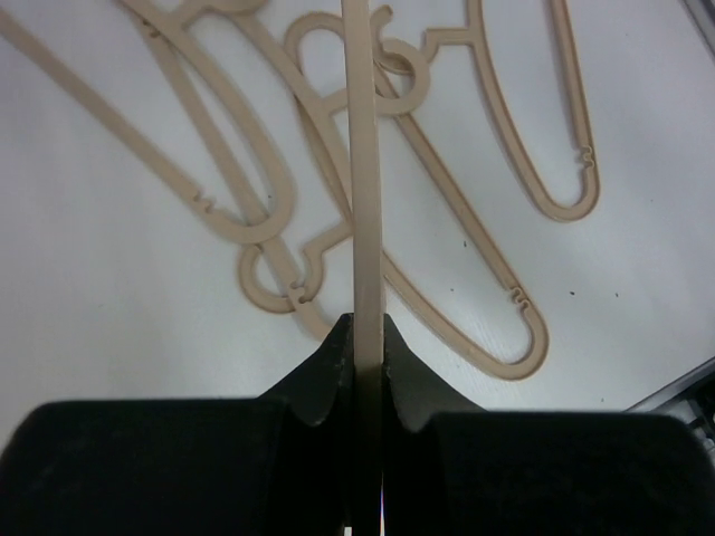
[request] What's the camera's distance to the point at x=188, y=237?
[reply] About 39.4 centimetres from the camera.
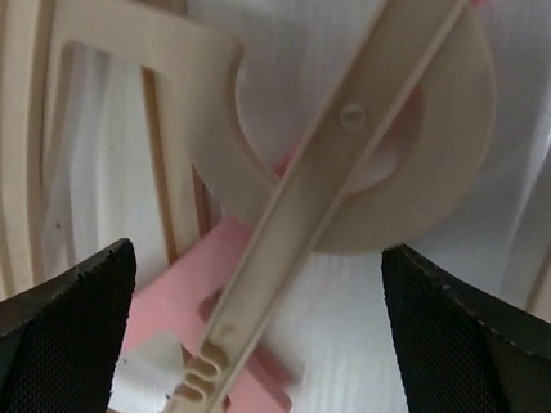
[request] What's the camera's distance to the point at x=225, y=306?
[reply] About 15.5 centimetres from the camera.
